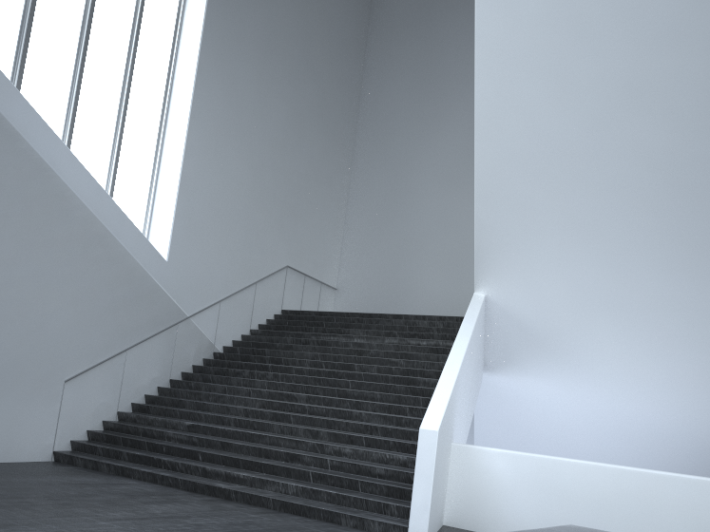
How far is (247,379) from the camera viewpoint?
51.2ft

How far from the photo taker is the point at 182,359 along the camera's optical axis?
54.9 ft

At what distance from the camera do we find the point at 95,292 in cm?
1413

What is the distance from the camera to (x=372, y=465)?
11169 millimetres

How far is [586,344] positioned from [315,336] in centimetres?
617

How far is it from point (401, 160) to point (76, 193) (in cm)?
1174

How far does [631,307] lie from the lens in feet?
43.0

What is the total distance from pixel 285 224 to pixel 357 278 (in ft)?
12.2

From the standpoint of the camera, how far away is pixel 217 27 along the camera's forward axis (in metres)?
17.3

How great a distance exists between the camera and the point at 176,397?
15.7 metres

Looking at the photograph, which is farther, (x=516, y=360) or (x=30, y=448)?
(x=516, y=360)

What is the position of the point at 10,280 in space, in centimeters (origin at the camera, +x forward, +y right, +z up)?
(1234, -499, -22)

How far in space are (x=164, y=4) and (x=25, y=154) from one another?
18.1ft

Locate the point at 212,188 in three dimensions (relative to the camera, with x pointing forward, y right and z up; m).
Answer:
(17.47, -2.93, 1.59)

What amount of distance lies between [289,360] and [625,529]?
829 centimetres

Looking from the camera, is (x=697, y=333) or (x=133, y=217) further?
(x=133, y=217)

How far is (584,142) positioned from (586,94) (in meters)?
0.78

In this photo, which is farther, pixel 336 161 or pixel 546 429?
pixel 336 161

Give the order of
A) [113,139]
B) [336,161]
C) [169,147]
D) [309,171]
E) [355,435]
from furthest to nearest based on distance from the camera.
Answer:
[336,161] → [309,171] → [169,147] → [113,139] → [355,435]

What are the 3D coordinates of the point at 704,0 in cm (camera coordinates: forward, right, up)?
(936, 387, 294)

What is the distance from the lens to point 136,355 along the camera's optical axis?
50.1 feet

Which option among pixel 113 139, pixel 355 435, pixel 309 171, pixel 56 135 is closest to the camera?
pixel 355 435

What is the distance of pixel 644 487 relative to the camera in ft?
31.6
